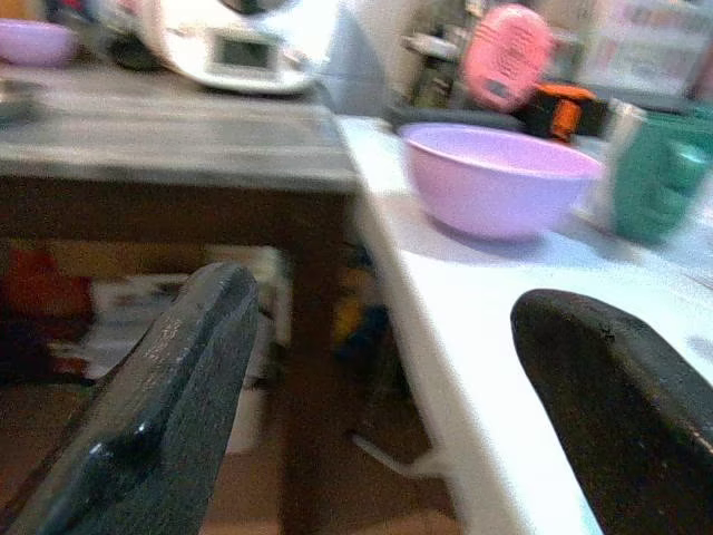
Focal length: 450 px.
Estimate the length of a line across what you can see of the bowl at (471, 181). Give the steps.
True span ≈ 11.5 cm
Edge pixels: (409, 171), (577, 198)
Span in the image = √((577 − 409)² + (198 − 171)²) = 170 px
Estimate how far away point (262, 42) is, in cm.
76.8
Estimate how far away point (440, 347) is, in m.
0.23
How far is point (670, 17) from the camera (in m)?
0.75
